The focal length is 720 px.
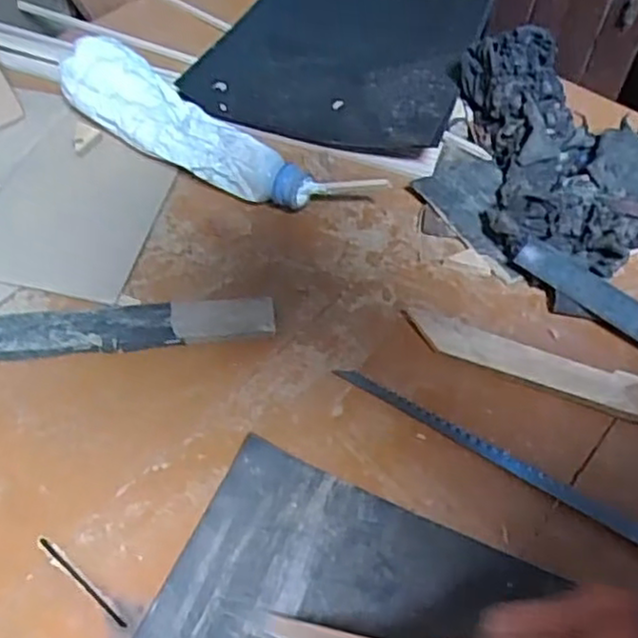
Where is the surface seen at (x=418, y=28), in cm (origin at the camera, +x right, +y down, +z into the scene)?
(9.5, -27.8, 68.3)

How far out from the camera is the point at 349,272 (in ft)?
1.722

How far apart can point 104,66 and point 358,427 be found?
0.349 meters

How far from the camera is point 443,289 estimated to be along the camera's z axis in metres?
0.521

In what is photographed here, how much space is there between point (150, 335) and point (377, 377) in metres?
0.151

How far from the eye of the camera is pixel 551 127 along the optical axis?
0.571 m

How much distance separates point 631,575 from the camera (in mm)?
399

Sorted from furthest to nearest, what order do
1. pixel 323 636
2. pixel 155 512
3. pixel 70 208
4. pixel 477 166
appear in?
1. pixel 477 166
2. pixel 70 208
3. pixel 155 512
4. pixel 323 636

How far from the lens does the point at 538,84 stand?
1.940 feet

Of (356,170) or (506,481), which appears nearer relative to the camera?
(506,481)

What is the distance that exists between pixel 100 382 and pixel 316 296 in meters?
0.158

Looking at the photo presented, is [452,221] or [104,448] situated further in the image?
[452,221]

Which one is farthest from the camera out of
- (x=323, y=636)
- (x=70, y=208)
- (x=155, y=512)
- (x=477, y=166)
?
(x=477, y=166)

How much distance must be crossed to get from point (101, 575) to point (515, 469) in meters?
0.247

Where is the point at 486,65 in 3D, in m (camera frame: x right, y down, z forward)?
(0.138, -0.209, 0.588)

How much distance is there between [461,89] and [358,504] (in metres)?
0.377

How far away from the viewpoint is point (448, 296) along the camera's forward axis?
517 mm

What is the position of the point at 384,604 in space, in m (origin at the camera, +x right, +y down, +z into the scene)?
(0.035, 0.154, 0.387)

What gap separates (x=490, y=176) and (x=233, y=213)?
21.2cm

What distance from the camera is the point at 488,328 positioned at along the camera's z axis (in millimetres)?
500

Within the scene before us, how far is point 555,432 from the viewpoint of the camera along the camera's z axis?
0.456 metres

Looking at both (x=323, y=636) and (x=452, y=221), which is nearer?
(x=323, y=636)

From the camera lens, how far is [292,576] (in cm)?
39.2
